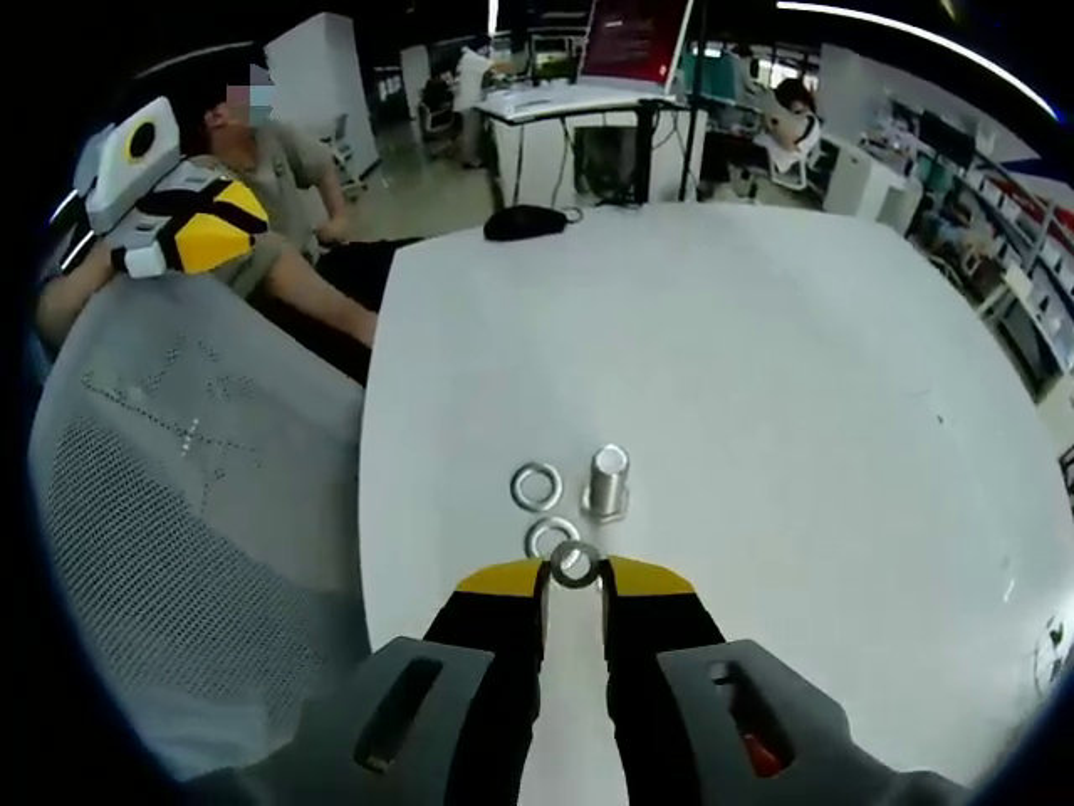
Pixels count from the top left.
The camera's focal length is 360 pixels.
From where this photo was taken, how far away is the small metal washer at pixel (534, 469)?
The camera is 24.3 centimeters from the small metal washer at pixel (534, 469).
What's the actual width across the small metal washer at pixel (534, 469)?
Probably around 3.5 centimeters.
